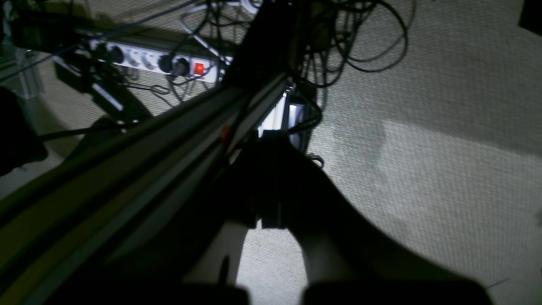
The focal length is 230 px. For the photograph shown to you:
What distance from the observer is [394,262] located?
0.167ft

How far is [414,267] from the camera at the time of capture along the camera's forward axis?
0.050m

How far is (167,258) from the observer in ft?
0.169

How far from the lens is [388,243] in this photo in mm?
56
